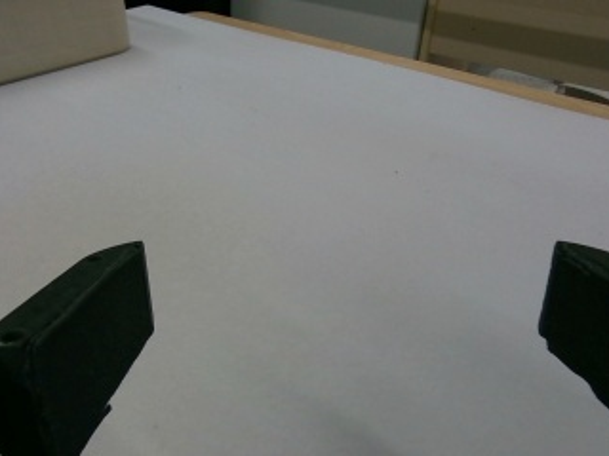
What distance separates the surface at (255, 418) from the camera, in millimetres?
Approximately 145 mm
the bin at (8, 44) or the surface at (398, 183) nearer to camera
The surface at (398, 183)
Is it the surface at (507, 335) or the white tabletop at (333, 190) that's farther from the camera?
The white tabletop at (333, 190)
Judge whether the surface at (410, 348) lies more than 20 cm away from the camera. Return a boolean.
False
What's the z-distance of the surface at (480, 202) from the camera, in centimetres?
Approximately 24.7 cm
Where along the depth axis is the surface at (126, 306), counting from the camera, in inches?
Approximately 3.1 in
